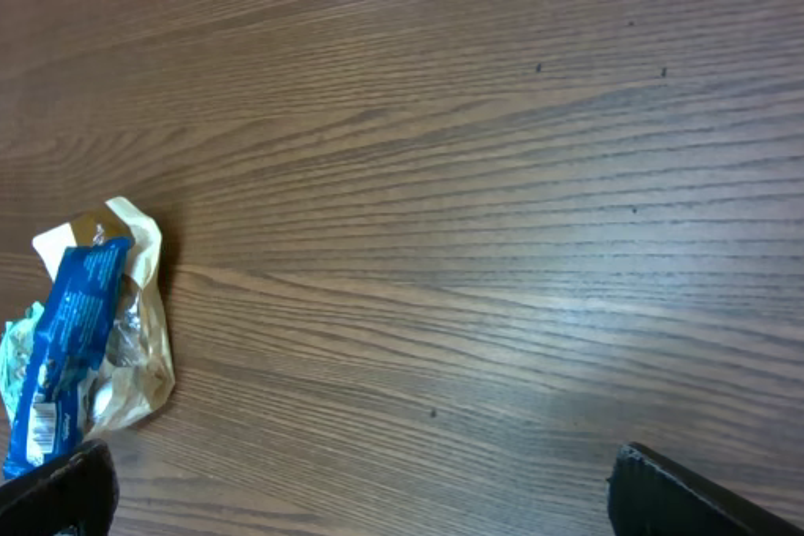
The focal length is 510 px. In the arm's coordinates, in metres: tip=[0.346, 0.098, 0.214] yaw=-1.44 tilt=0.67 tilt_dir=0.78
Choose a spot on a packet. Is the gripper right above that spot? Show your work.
Packet: pixel (74, 322)
Where the gripper would land: (529, 374)
Offset right in the image ≈ -0.308 m
Offset up in the image ≈ 0.028 m
Image right, in the arm's axes = (cos(yaw), sin(yaw)) = (cos(-1.44), sin(-1.44)) = (0.130, -0.991)
Image up, in the arm's axes = (-sin(yaw), cos(yaw)) = (0.991, 0.130)
Move = offset right · image right + offset up · image up = -0.308 · (0.130, -0.991) + 0.028 · (0.991, 0.130) = (-0.012, 0.309) m
New position = tip + move = (0.346, 0.098) + (-0.012, 0.309) = (0.334, 0.407) m
Length of the move = √((-0.012)² + 0.309²) = 0.309 m
Lined up (within 0.02 m)? 0.309 ≥ 0.02, so no
